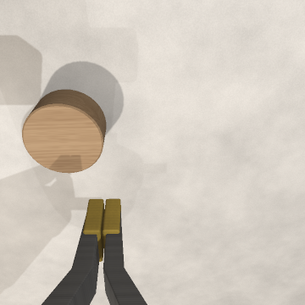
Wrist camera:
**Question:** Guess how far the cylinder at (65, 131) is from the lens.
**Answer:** about 18.8 cm

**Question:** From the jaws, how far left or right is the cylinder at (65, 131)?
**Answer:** left 3.4 cm

